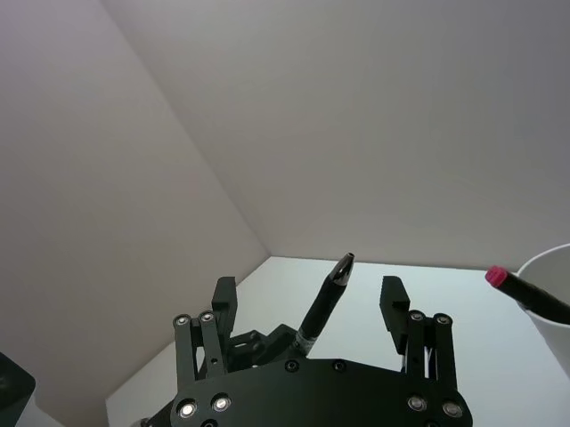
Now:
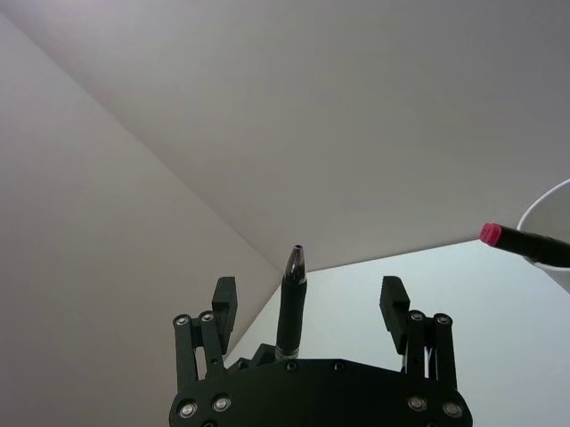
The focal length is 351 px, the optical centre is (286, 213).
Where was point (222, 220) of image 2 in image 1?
[225, 187]
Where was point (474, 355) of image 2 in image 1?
hidden
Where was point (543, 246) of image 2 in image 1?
[538, 298]
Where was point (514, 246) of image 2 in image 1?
[512, 292]
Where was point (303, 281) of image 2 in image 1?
[345, 283]
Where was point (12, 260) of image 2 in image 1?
[15, 177]
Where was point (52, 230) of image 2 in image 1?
[60, 158]
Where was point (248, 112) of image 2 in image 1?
[284, 94]
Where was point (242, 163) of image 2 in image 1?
[263, 139]
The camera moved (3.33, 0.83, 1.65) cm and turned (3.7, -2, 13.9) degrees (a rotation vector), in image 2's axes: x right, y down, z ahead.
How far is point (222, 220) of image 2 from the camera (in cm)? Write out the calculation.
Same point in image 1: (225, 187)
Lens distortion: small
With the camera's turn undone = (225, 187) rotated by (-3.7, 2, -13.9) degrees = (236, 223)
Shift in x = 236 − 222 = 14 px
Pixels from centre = 236 − 286 = -50 px
Depth = (focal length × move right − pixels from centre × move ahead) ÷ shift = (351 × 3.33 − (-50) × 1.65) ÷ 14 = (1168.83 − (-82.5)) ÷ 14 = 1251.33 ÷ 14 = 89.4 cm
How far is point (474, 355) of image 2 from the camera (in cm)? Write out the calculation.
Same point in image 1: hidden, so can't triangulate
Depth by eye ≈ 33.0 cm
